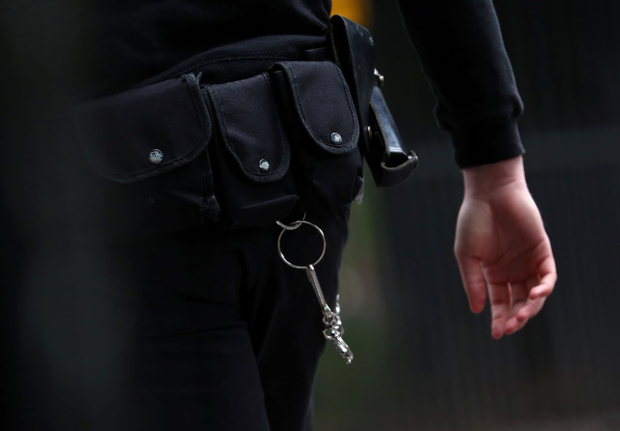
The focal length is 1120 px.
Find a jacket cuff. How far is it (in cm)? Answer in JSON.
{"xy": [486, 145], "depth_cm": 135.5}
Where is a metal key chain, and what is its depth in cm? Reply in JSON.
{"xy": [311, 274], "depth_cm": 112.4}
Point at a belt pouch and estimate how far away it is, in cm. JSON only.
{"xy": [146, 160], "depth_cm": 102.4}
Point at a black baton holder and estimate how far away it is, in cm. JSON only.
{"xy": [369, 104], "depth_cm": 122.7}
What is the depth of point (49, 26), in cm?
102.7
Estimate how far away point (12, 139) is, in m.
1.01
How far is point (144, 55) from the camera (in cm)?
105.2
